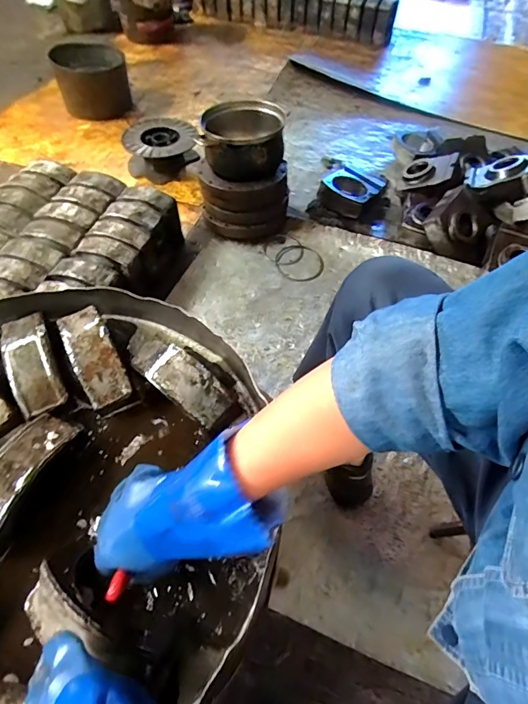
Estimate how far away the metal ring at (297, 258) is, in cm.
125.0
